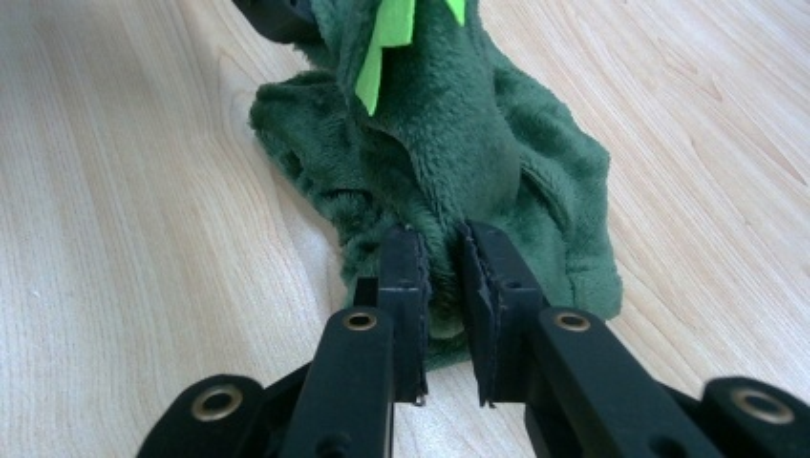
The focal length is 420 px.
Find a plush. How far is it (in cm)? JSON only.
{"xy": [465, 147], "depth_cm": 9.7}
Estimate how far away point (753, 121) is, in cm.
27.1
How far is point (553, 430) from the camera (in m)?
0.064
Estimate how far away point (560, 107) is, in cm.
16.7
